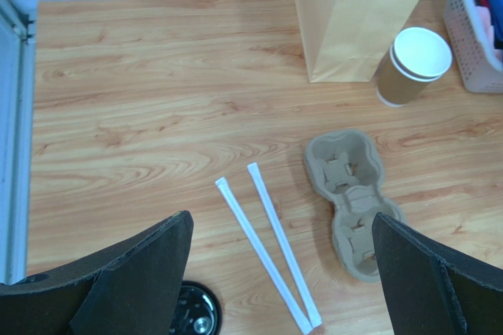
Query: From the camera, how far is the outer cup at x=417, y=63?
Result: About 18.2 inches.
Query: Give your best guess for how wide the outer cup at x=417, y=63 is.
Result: About 3.1 inches.
